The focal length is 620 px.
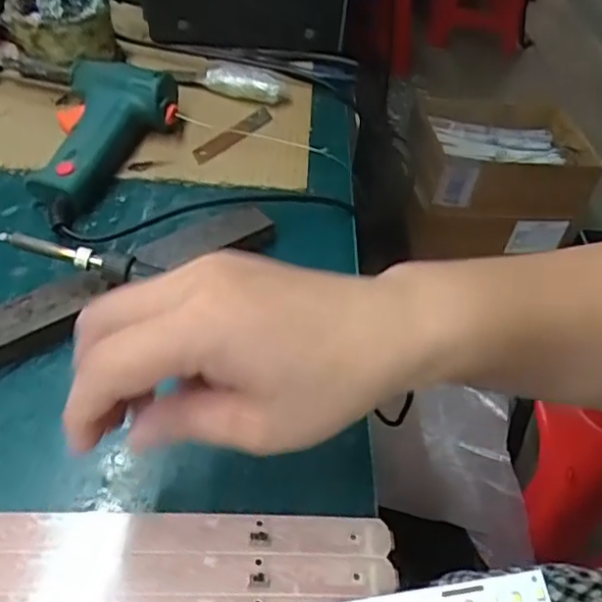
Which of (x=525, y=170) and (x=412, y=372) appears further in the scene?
(x=525, y=170)

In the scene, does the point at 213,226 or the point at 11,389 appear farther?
the point at 213,226

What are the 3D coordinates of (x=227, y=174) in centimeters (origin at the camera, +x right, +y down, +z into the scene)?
(-5.6, -9.7, 47.8)

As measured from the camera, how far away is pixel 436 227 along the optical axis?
4.627 ft

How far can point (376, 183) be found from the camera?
4.158 feet

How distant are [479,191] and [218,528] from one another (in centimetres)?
116.8

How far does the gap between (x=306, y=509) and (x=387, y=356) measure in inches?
4.23

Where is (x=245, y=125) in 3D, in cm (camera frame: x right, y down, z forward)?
(-4.8, -15.0, 53.5)

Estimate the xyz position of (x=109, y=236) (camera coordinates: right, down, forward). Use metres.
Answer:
(-0.129, -0.043, 0.419)

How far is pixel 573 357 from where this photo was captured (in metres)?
0.286

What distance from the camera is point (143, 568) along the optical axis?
0.264 meters

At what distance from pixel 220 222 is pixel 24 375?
15.6 centimetres

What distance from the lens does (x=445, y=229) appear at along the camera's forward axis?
1.421 meters

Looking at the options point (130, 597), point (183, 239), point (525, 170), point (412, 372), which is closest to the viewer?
point (412, 372)

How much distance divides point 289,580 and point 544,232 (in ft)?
4.230

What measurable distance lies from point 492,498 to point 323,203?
1.400 ft

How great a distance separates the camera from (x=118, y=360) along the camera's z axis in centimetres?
21.1

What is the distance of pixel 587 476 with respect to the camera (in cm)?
80.0

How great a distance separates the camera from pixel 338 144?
0.519m

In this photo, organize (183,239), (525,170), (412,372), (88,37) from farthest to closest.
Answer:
(525,170) > (88,37) > (183,239) > (412,372)

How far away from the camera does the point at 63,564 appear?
0.264 meters

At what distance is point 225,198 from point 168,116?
3.90 inches

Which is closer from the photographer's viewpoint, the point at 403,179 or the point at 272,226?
the point at 272,226
